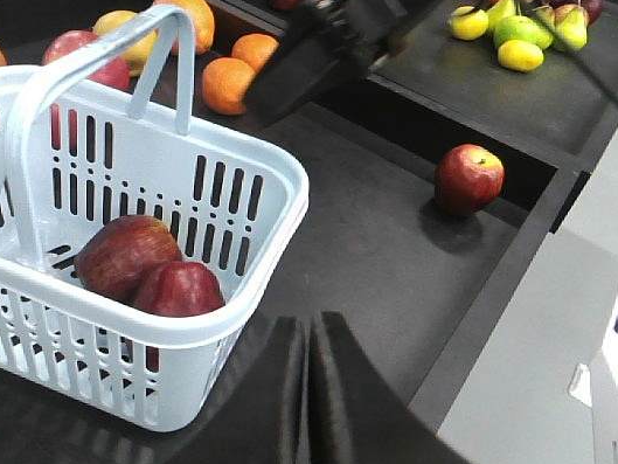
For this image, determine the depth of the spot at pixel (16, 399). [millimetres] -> 415 millimetres
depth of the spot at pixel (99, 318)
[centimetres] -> 31.1 centimetres
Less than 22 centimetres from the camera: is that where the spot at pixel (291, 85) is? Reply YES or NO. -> NO
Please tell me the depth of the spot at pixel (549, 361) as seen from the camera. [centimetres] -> 120.7 centimetres
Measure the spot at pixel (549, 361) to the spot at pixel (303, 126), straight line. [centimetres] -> 77.6 centimetres
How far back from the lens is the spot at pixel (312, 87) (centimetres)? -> 35.0 centimetres
